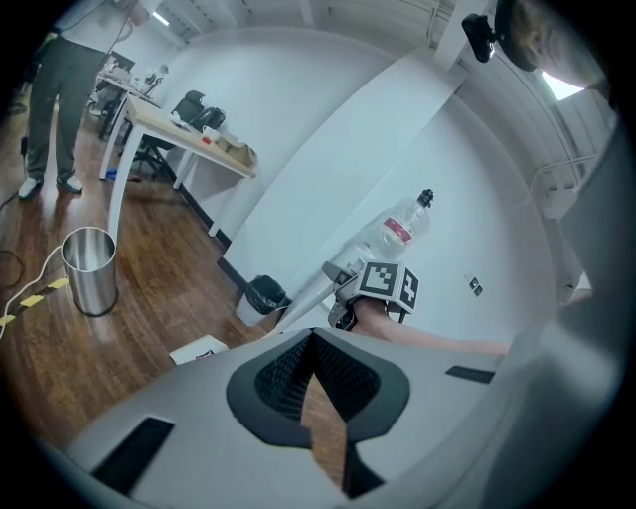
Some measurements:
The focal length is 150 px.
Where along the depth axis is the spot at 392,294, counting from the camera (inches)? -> Around 7.4 in
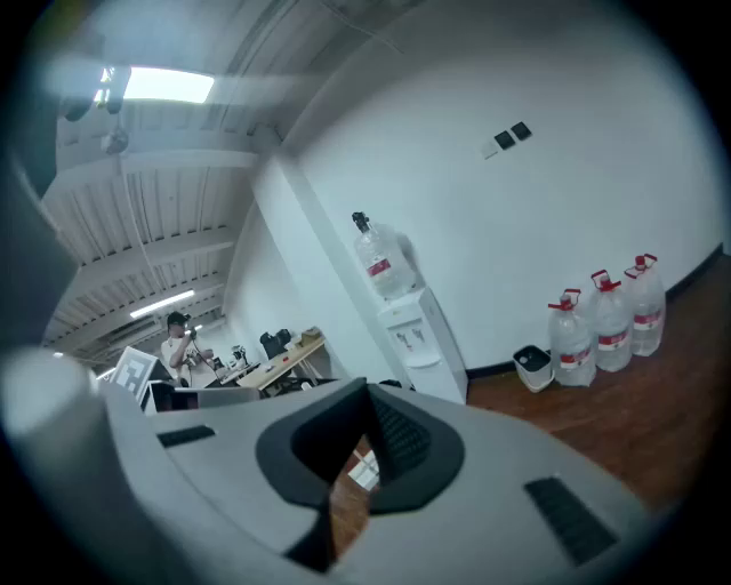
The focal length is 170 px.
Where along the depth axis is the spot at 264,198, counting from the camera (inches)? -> Around 56.9 in
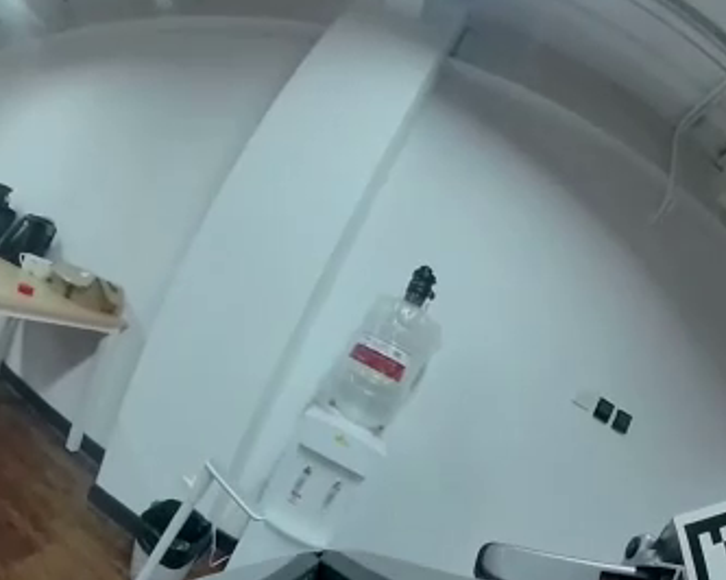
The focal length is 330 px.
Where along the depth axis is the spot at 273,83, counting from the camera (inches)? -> Around 67.1 in
